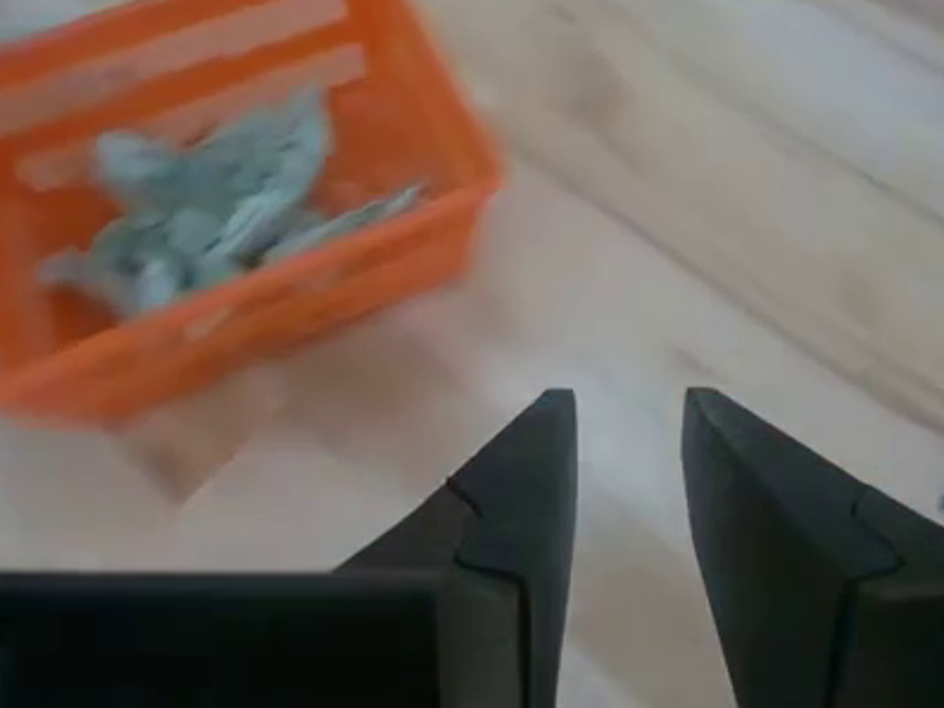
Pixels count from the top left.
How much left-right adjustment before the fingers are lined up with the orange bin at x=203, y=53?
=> 12.7 cm to the left.
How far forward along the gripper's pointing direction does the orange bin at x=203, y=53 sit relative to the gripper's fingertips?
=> 16.8 cm.
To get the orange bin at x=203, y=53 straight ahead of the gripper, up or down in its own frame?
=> Up.
